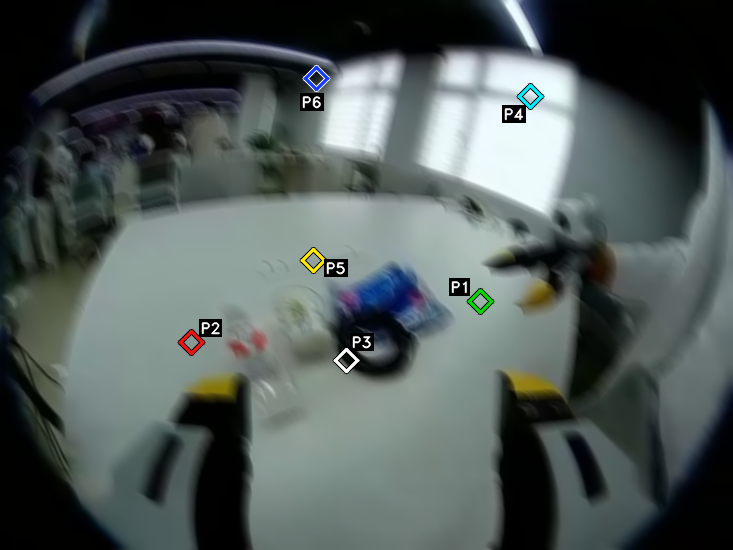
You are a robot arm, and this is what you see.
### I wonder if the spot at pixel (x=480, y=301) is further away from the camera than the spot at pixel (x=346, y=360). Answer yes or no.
Yes

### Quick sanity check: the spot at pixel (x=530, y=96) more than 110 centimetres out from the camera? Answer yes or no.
Yes

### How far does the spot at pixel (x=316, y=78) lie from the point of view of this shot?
397.9 centimetres

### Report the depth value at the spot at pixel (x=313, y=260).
55.1 centimetres

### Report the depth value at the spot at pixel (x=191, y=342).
26.8 centimetres

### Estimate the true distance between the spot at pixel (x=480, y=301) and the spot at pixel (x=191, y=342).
59.4 centimetres

